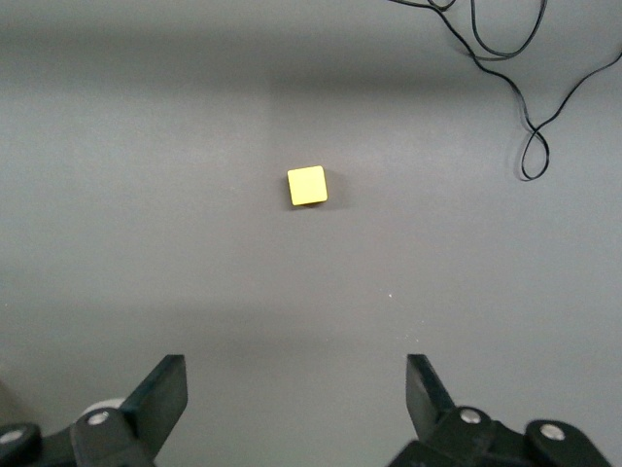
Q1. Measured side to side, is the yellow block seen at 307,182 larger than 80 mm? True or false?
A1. False.

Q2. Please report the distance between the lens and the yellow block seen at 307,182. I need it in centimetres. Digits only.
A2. 54.2

